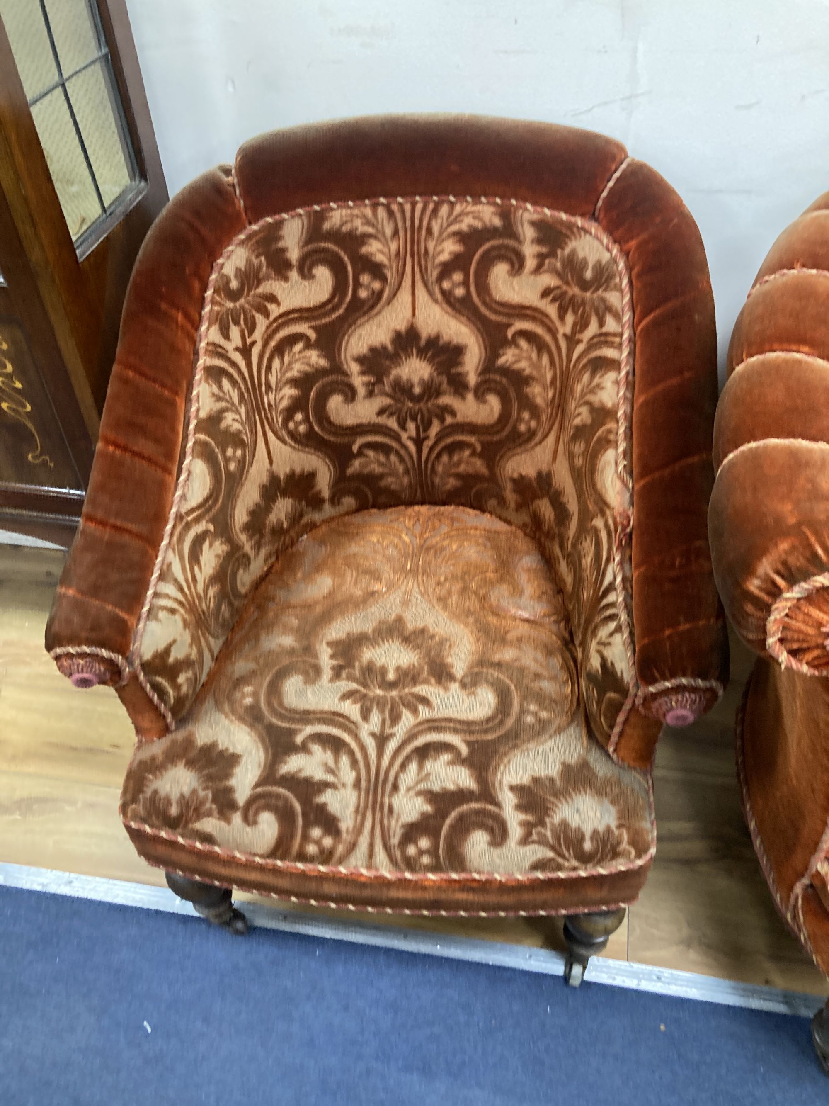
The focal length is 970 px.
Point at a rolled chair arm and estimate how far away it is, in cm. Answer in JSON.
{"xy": [669, 461], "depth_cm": 89.9}
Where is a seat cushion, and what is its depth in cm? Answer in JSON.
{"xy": [396, 737], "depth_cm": 95.6}
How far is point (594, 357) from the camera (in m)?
0.988
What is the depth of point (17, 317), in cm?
108.5
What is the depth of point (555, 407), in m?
1.055
